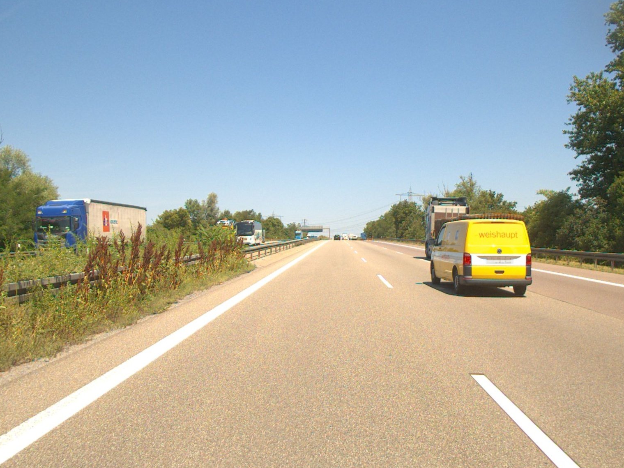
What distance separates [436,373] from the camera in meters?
7.29

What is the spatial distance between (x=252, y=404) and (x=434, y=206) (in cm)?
3702

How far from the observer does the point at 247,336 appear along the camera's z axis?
9841mm

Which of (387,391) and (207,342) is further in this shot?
(207,342)

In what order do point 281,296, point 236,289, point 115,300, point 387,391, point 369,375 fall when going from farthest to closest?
1. point 236,289
2. point 281,296
3. point 115,300
4. point 369,375
5. point 387,391

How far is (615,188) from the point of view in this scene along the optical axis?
121ft

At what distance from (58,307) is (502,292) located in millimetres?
11683

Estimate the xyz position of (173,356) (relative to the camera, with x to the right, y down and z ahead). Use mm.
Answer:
(-1698, 1437, 8245)

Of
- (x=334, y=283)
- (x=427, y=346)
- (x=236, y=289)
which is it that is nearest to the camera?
(x=427, y=346)

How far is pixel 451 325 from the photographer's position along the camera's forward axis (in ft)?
36.5

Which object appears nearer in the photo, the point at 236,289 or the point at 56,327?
the point at 56,327

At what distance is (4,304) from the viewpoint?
362 inches

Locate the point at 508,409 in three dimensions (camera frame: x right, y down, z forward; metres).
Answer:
(1.73, 1.47, 5.78)

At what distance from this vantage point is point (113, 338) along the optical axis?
9626 millimetres

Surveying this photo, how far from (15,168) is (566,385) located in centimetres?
6354

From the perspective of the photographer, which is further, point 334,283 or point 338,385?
point 334,283

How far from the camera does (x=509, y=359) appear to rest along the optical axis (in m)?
8.15

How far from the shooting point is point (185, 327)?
10.7 meters

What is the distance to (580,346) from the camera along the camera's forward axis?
921 cm

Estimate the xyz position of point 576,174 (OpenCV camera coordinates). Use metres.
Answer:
(19.11, -4.11, 47.25)

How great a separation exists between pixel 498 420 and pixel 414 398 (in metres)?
0.94

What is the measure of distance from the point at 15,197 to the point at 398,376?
4695cm

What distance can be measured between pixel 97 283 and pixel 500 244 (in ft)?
29.8
